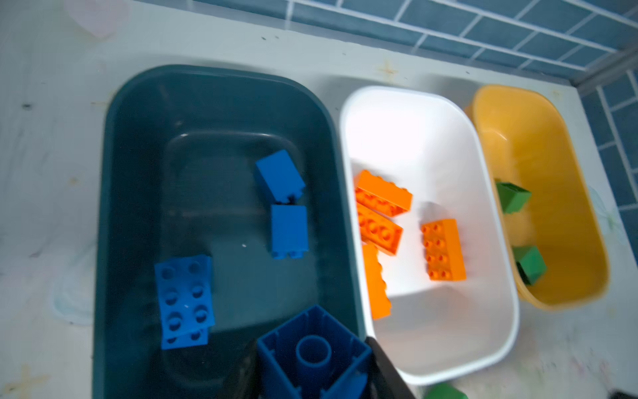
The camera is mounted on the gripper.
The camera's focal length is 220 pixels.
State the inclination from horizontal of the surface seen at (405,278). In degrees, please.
1 deg

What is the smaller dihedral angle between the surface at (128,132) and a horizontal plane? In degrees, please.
83 deg

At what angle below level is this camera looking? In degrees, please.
66 deg

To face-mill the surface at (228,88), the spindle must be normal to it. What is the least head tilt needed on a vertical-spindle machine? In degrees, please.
83 deg

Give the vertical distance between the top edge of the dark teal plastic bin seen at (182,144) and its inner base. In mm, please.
63 mm

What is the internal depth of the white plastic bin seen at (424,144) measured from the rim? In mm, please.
63 mm

